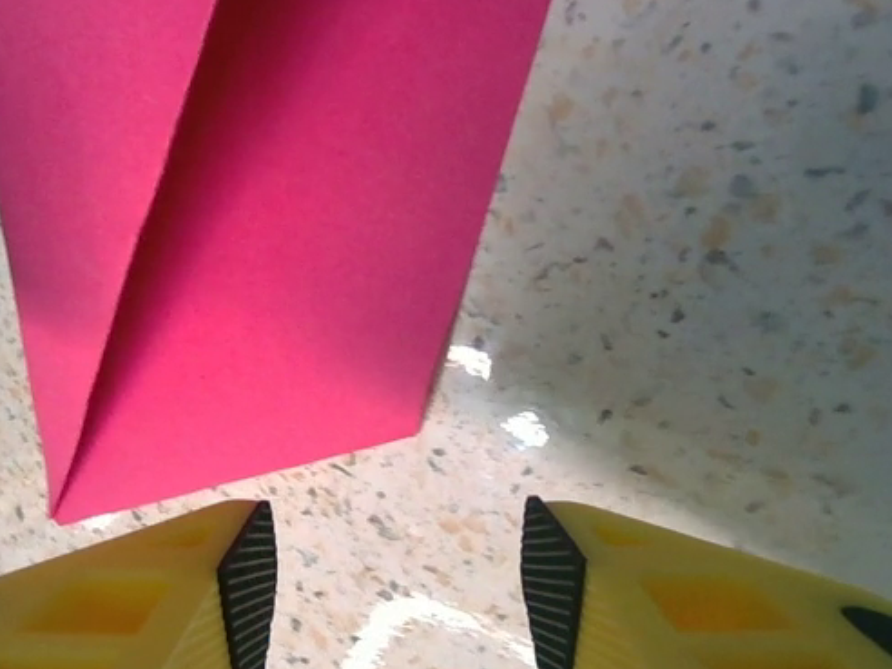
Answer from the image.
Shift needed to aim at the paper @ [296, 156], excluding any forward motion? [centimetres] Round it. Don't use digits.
Left: two centimetres / up: four centimetres.
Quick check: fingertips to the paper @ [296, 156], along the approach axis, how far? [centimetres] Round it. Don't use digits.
Five centimetres.
